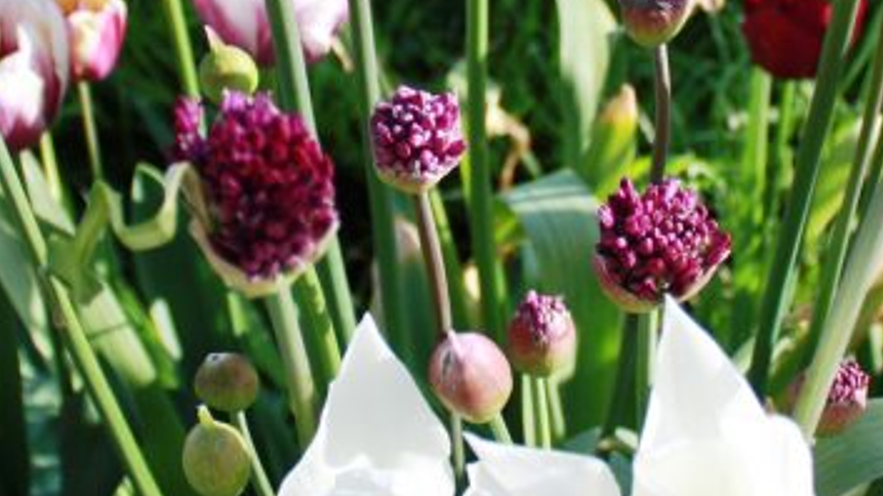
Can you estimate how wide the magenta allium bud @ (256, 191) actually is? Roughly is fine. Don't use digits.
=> forty-three millimetres
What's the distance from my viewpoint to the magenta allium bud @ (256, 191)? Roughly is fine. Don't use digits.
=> seven hundred thirty-three millimetres
